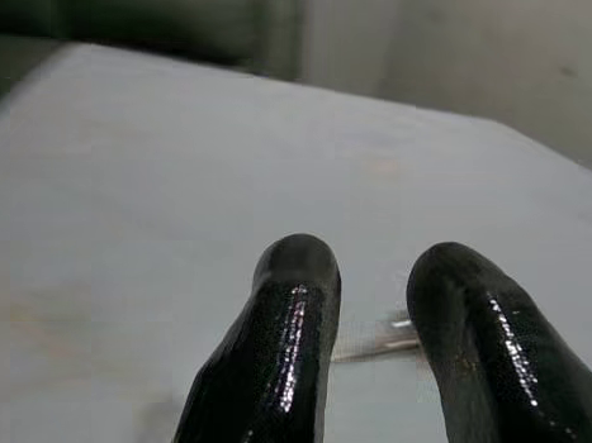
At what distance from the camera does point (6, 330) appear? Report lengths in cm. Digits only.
23.3
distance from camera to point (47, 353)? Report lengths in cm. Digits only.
22.6
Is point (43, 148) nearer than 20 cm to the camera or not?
no
